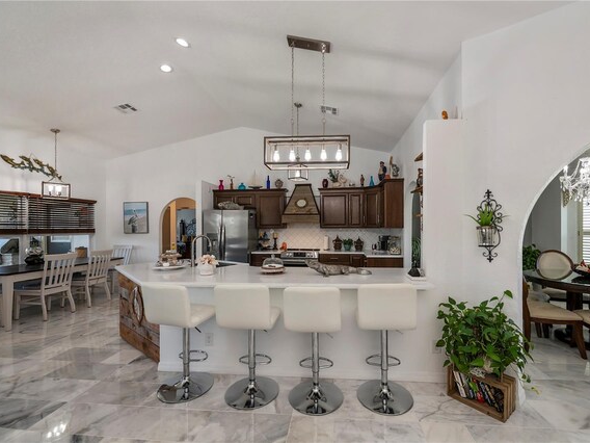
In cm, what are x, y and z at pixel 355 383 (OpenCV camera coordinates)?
(58, 152, 260)

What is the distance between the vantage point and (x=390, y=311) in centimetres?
211

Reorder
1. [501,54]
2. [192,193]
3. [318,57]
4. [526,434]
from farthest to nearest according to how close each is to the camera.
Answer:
[192,193]
[318,57]
[501,54]
[526,434]

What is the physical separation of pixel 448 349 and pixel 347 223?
3.45 meters

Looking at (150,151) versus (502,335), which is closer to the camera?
(502,335)

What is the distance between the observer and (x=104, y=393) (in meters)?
2.55

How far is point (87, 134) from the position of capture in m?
5.60

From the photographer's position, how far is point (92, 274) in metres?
5.48

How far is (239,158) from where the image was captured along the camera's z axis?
6.35m

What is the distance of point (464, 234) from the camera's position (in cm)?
246

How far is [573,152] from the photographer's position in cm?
204

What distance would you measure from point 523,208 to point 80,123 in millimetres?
6540

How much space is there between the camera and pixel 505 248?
229cm

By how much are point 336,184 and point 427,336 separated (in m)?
3.69

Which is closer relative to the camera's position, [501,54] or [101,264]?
[501,54]

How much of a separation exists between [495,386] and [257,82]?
418 centimetres

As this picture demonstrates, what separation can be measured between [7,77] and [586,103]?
6.08m

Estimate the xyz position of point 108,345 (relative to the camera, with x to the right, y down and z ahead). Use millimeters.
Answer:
(-2299, 1541, 3593)

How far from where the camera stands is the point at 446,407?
7.21 feet

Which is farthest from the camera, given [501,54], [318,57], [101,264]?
[101,264]

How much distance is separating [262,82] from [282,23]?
1.34 m

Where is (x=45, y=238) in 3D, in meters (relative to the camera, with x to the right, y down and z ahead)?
(-5.07, 0.35, 5.98)

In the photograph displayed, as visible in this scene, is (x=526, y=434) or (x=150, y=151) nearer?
(x=526, y=434)
